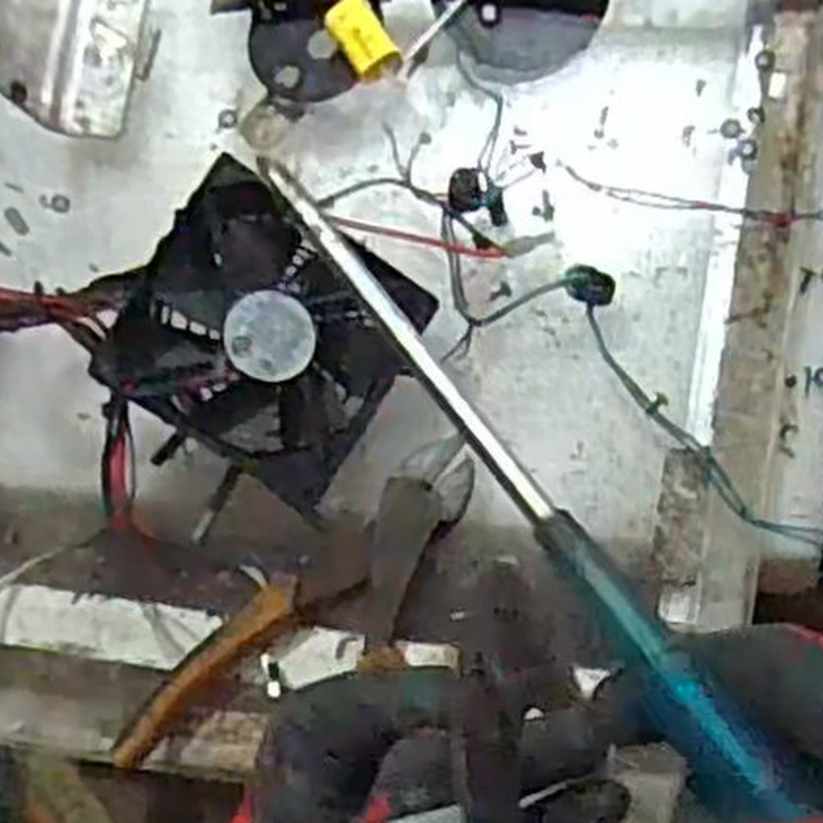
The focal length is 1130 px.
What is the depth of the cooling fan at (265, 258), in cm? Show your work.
Endpoints: (126, 274), (370, 424)
Real size ~ 10.7 cm
Size in the image = sqrt((370 - 126)**2 + (424 - 274)**2) = 286 px
Distance from the camera = focal length * real size / size in the image = 1130 * 10.7 / 286 = 42.3 cm
